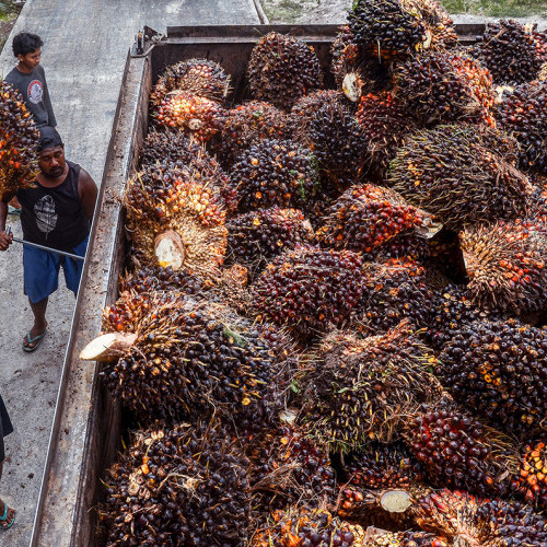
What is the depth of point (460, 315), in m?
2.46
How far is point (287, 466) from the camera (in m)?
2.00
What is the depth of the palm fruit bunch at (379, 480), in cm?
204.1
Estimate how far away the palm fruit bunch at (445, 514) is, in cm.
187.8
